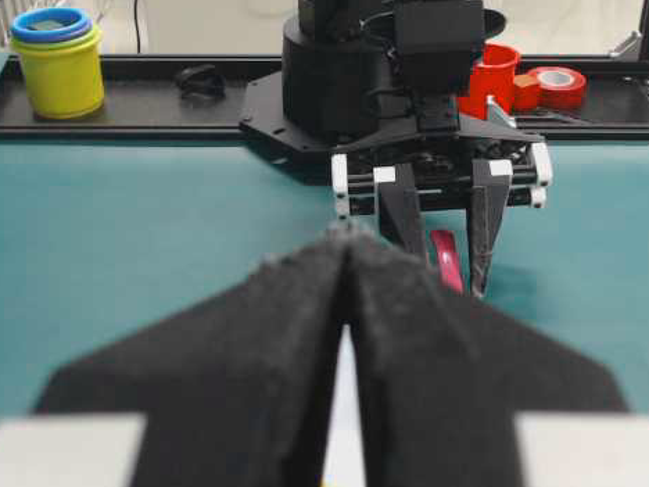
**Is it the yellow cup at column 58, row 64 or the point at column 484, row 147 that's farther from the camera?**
yellow cup at column 58, row 64

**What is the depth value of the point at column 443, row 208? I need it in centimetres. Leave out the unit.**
56.8

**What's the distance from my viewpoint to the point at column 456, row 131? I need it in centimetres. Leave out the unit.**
54.0

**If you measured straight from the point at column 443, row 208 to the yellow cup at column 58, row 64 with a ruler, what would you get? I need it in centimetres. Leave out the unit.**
41.0

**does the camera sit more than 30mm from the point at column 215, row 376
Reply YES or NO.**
YES.

